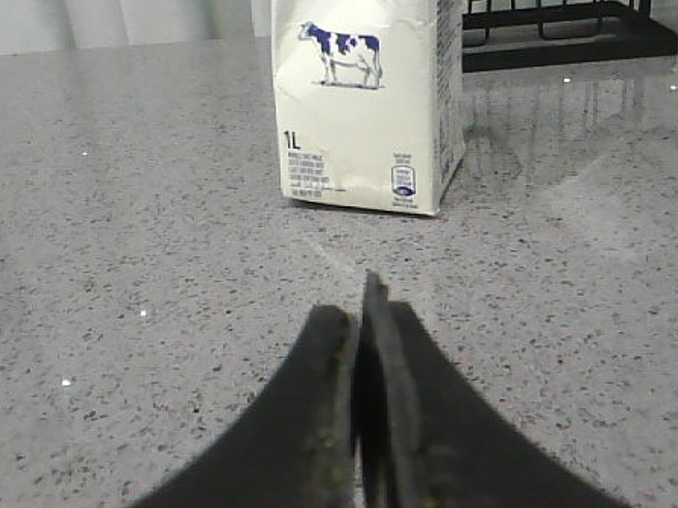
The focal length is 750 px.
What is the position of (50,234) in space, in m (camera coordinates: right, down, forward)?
(-0.137, -0.010, 0.360)

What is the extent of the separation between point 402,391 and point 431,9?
0.237m

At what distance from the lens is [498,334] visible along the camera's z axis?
0.849 ft

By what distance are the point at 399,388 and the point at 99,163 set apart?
0.388 m

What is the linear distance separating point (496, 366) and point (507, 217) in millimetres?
105

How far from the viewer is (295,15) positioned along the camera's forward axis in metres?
0.309

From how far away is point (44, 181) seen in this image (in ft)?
1.383

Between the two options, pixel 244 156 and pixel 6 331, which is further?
pixel 244 156

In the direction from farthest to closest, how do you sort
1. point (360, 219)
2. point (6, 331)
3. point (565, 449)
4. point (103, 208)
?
point (103, 208)
point (360, 219)
point (6, 331)
point (565, 449)

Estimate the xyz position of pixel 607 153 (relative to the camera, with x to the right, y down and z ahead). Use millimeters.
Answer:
(140, -52, 384)

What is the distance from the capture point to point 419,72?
11.79 inches

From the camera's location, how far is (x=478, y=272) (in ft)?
0.971

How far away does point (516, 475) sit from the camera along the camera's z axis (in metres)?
0.067

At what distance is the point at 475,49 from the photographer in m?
0.538

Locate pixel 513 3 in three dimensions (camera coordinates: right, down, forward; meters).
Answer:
(0.150, -0.214, 0.624)

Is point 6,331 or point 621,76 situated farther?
point 621,76

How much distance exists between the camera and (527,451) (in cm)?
7.2

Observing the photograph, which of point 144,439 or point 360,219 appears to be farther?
point 360,219

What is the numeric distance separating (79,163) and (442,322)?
0.876 ft

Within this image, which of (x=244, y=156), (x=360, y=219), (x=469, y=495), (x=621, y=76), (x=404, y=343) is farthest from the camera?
(x=621, y=76)

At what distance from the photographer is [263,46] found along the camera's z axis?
0.654 meters

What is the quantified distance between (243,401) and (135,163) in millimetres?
232
